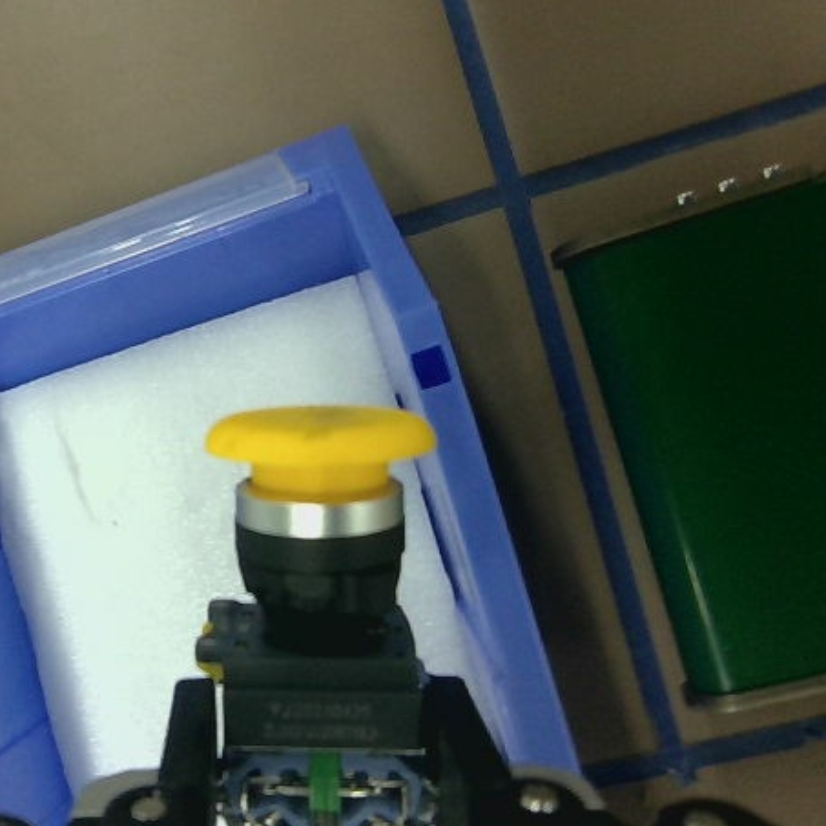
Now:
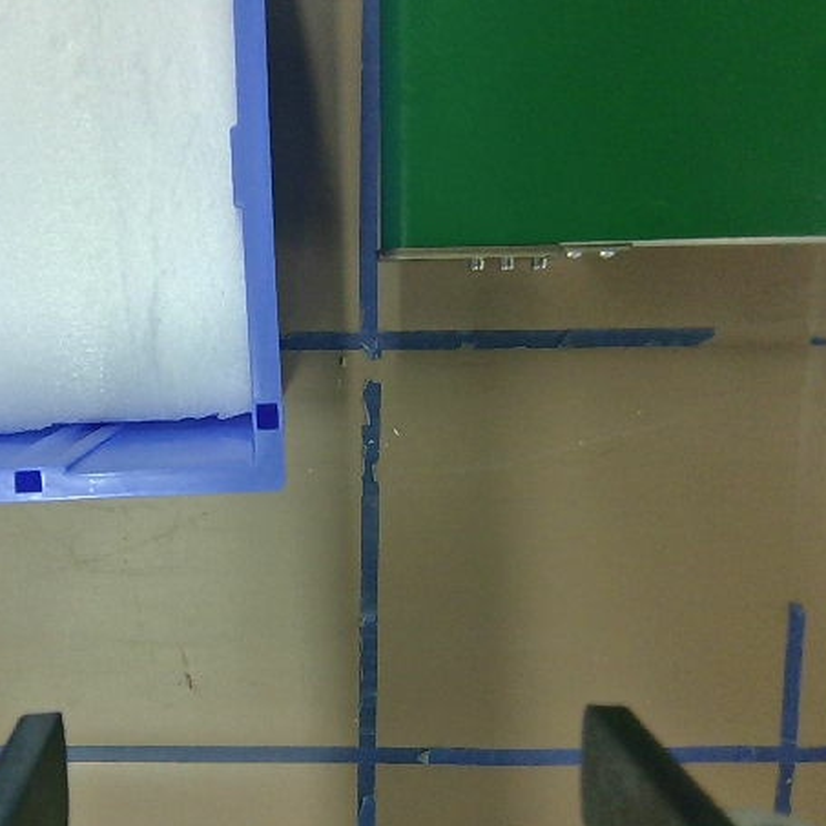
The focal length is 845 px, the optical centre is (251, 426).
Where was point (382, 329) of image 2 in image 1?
[687, 742]
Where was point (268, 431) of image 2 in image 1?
out of view
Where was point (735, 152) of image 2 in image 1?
out of view
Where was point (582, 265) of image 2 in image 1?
out of view
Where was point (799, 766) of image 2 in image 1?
out of view
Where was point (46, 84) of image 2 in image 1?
[188, 554]
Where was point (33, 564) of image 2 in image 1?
out of view
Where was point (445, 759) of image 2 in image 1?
out of view
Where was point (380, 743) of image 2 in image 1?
out of view
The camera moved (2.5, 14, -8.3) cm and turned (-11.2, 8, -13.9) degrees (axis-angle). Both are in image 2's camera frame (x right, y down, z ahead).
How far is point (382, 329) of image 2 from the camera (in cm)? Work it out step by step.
Match in image 1: (687, 742)
Lens distortion: small
Without the rotation = (687, 742) rotated by (11.2, -8, 13.9) degrees = (469, 625)
Parallax in y = 625 - 329 = 296 px
Pixels from centre = 625 - 426 = 199 px
Depth = (focal length × move down - pixels from centre × move ahead) / parallax = (845 × 14 - 199 × (-8.3)) / 296 = (11830 - (-1651.7)) / 296 = 13481.7 / 296 = 45.5 cm
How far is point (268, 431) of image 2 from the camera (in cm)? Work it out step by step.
Match in image 1: out of view, so can't triangulate
Estimated depth ≈ 32.5 cm
